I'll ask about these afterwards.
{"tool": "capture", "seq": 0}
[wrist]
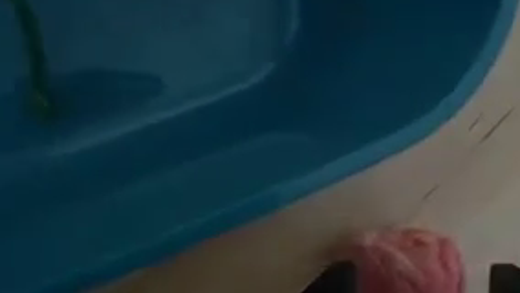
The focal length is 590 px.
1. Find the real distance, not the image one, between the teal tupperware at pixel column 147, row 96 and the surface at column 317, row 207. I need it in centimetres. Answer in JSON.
{"value_cm": 4.2}
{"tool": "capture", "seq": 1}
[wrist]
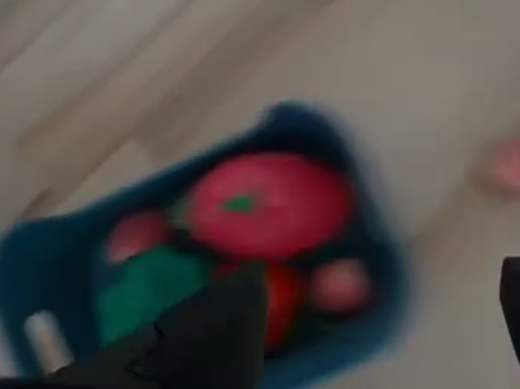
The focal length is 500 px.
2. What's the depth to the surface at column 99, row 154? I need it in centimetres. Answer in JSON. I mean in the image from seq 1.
{"value_cm": 26.4}
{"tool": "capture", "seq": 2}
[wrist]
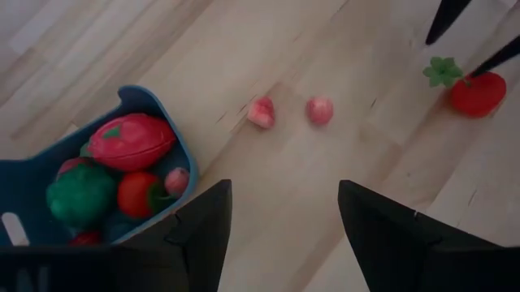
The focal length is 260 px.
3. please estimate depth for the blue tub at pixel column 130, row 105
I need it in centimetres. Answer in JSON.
{"value_cm": 21.7}
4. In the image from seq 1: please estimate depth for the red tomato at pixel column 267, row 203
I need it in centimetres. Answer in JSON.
{"value_cm": 19.6}
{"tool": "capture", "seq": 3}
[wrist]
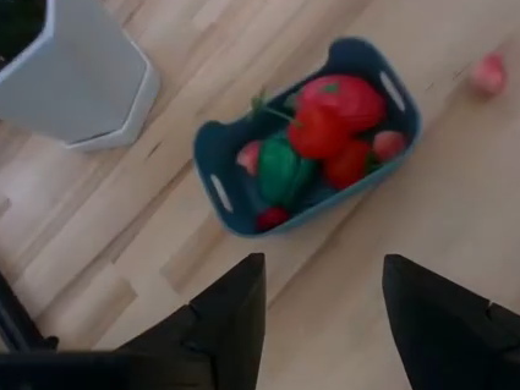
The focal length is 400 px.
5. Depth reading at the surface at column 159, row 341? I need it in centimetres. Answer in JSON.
{"value_cm": 6.2}
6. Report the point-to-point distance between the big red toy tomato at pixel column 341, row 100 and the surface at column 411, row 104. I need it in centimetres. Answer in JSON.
{"value_cm": 5.1}
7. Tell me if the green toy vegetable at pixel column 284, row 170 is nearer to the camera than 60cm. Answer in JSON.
{"value": true}
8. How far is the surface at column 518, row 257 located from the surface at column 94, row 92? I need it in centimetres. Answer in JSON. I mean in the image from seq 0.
{"value_cm": 10.5}
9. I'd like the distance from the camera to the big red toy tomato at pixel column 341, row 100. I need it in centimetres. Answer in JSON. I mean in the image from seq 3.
{"value_cm": 28.4}
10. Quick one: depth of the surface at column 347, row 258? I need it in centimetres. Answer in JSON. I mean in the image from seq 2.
{"value_cm": 23.8}
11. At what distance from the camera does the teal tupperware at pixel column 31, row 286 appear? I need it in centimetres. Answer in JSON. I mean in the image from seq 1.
{"value_cm": 22.2}
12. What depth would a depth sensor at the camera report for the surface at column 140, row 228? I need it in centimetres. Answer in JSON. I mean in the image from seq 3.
{"value_cm": 38.0}
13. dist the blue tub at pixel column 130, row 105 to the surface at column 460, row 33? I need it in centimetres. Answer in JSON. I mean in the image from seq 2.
{"value_cm": 32.8}
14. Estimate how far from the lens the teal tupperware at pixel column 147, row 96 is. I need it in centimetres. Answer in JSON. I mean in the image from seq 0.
{"value_cm": 11.8}
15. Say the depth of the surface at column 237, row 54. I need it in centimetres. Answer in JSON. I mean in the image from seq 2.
{"value_cm": 26.8}
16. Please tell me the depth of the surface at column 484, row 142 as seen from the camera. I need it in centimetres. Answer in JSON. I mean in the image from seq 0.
{"value_cm": 13.9}
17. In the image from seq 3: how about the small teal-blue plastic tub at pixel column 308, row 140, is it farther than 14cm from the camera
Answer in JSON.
{"value": true}
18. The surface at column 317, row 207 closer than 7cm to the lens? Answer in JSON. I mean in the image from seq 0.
{"value": false}
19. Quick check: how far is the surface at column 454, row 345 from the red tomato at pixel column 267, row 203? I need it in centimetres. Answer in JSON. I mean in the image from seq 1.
{"value_cm": 12.0}
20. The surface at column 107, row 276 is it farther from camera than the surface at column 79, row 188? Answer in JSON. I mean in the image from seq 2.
{"value": false}
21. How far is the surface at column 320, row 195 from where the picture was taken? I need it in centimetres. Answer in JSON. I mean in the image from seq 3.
{"value_cm": 31.5}
